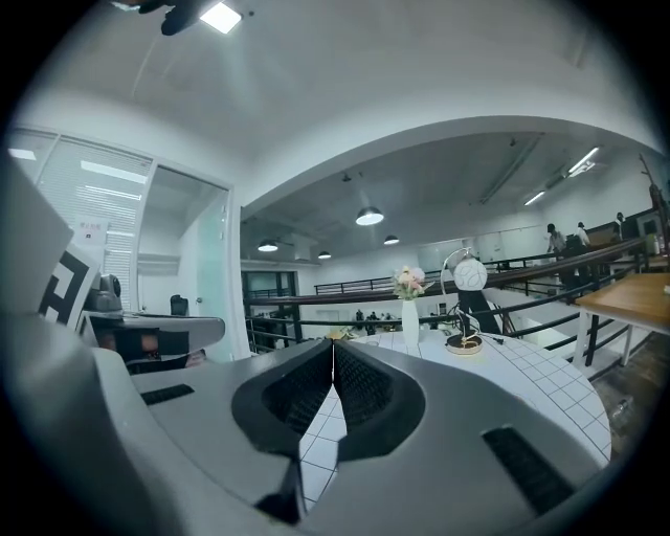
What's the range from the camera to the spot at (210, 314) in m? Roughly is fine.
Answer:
Approximately 1.7 m.
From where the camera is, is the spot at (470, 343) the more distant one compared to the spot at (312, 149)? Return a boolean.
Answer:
False
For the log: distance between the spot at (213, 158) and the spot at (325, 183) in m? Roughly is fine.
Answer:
Approximately 2.1 m.
